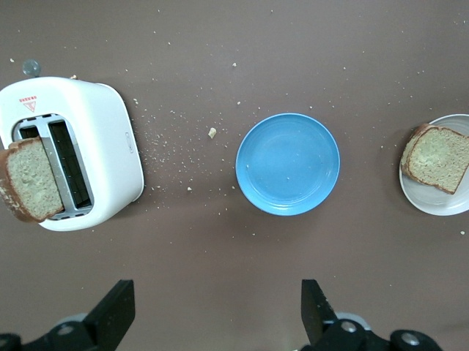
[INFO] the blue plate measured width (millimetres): 196
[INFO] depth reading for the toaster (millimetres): 388
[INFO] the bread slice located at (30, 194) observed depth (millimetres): 361
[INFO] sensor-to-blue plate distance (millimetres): 554
